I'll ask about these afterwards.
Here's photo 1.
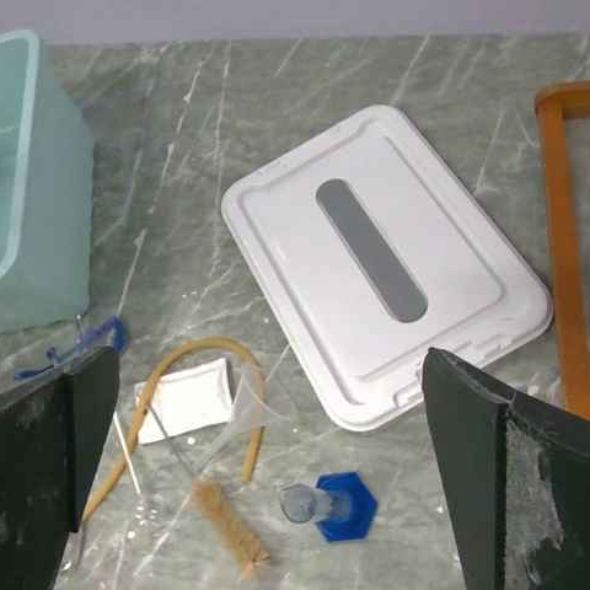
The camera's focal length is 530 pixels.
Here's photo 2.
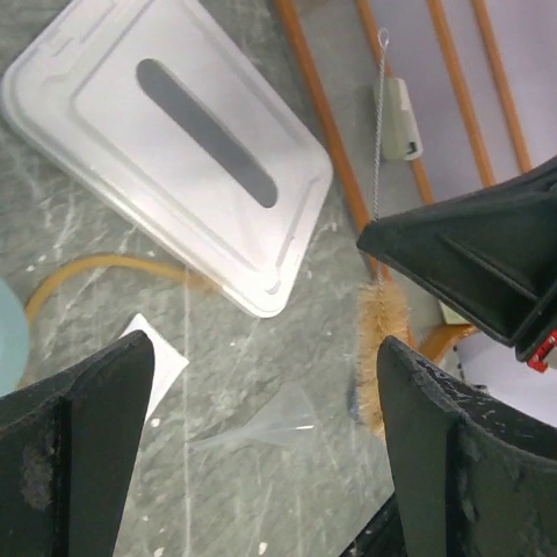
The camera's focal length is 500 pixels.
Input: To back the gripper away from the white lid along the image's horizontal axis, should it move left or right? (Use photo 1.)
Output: Left
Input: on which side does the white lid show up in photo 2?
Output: Left
